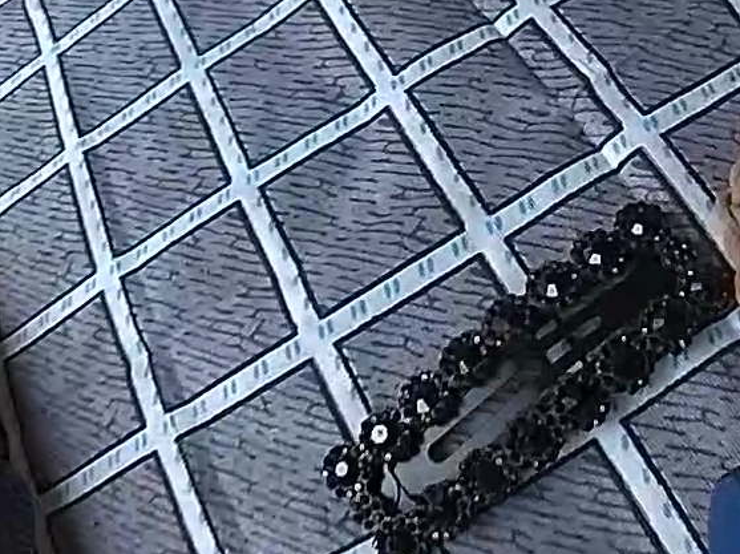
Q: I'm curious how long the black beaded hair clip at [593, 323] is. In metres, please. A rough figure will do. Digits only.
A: 0.08
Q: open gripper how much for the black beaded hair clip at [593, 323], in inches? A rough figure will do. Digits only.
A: 1
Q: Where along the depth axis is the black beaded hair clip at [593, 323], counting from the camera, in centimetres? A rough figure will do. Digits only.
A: 14
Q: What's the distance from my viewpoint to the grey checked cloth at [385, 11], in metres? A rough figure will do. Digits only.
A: 0.20
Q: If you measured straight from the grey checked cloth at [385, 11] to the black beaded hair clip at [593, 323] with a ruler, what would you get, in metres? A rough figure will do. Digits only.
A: 0.10
